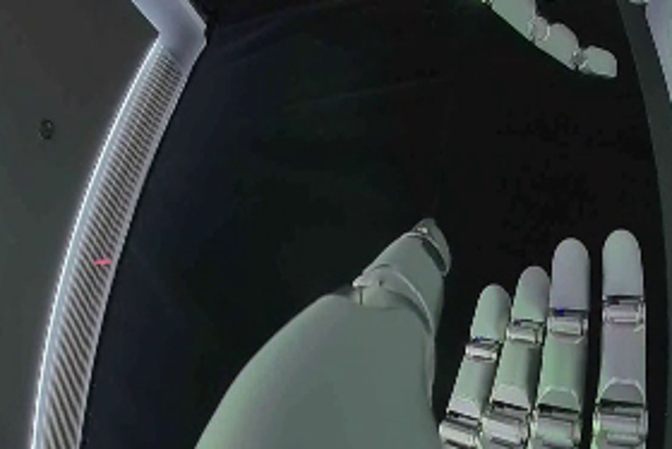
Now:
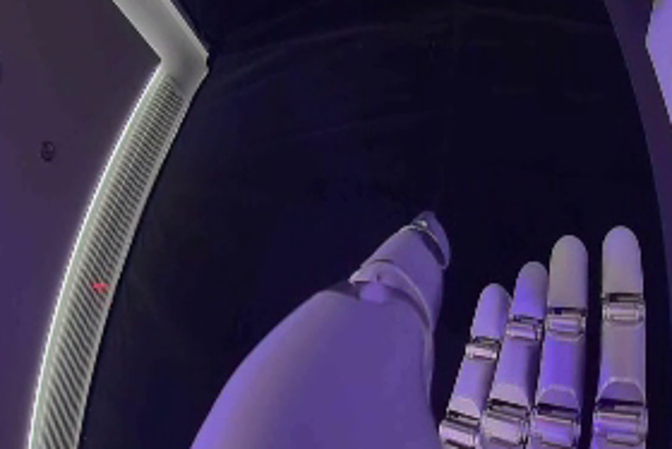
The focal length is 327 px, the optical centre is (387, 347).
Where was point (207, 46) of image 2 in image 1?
[205, 18]
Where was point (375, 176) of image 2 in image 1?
[378, 145]
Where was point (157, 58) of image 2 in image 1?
[154, 31]
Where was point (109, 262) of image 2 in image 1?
[110, 238]
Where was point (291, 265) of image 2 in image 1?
[295, 234]
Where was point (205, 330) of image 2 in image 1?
[209, 300]
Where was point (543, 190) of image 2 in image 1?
[545, 161]
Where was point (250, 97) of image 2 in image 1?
[250, 68]
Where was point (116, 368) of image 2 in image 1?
[120, 343]
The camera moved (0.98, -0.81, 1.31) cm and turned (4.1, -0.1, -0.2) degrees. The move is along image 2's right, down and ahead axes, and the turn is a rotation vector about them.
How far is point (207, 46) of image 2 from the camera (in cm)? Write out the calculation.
In image 1: (205, 18)
Lens distortion: too large to triangulate
Estimated depth ≈ 128.1 cm
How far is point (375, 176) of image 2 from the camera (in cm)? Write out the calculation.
In image 1: (378, 145)
Lens distortion: too large to triangulate
Estimated depth ≈ 73.4 cm
